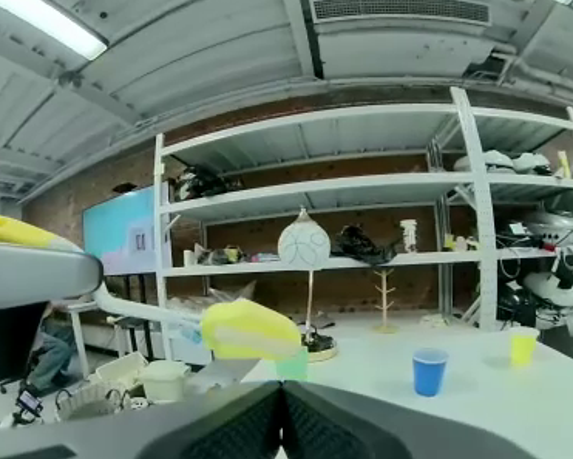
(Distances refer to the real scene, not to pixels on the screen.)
- est. distance the spot at pixel (348, 265) to the spot at pixel (155, 282): 1.96 m
- the spot at pixel (247, 178) distance from viewpoint: 2.05 m
- range to the spot at pixel (102, 336): 2.22 m
